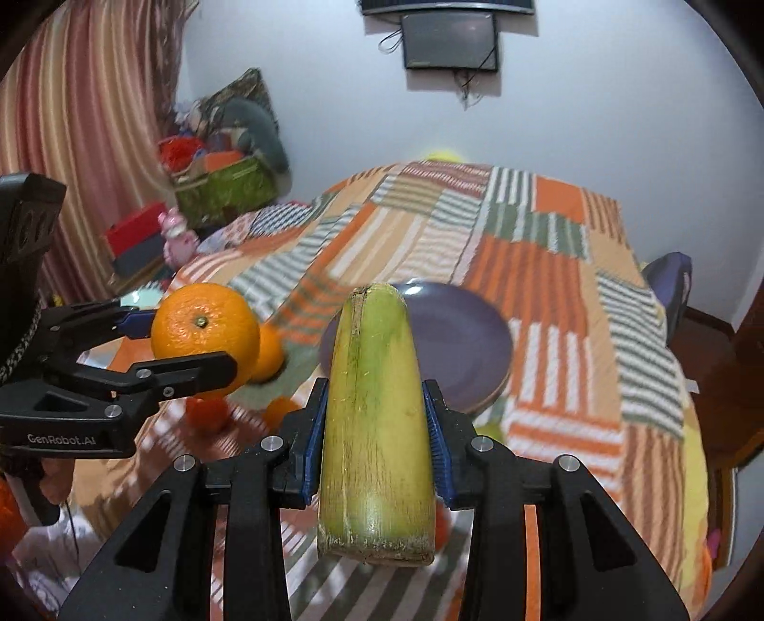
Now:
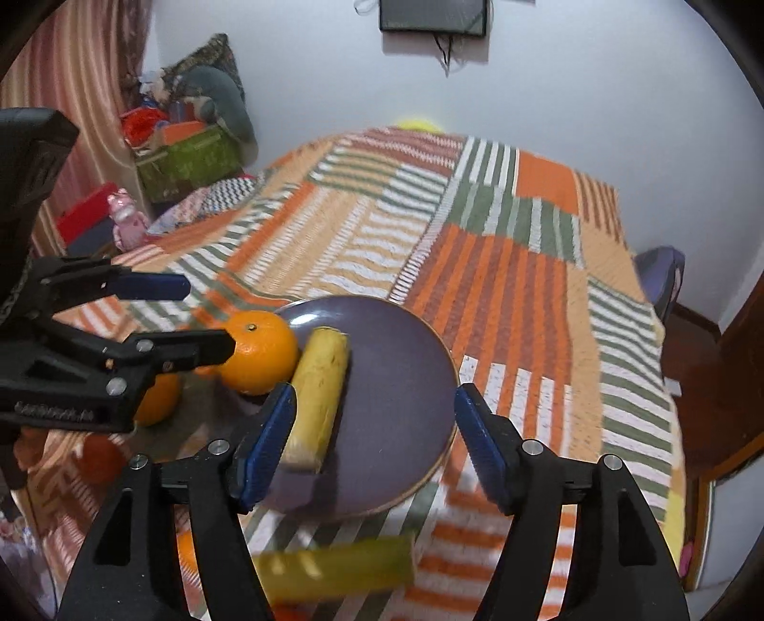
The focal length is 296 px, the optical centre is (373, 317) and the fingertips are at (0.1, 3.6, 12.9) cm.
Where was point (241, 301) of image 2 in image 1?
[330, 290]
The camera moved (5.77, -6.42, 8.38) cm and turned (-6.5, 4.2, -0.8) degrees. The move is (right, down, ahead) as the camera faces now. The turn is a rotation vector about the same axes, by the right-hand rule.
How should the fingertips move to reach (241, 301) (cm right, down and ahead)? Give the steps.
Same point in image 1: (330, 290)
Lens distortion: too large to triangulate
Depth ≈ 30.1 cm
Right of the camera ≈ -14.4 cm
Down from the camera ≈ -1.7 cm
From the fingertips = (right, down, depth) - fingertips = (-14.4, -1.7, 30.1) - (0.1, 3.6, 12.9) = (-14.5, -5.3, 17.2) cm
Between the fingers? no
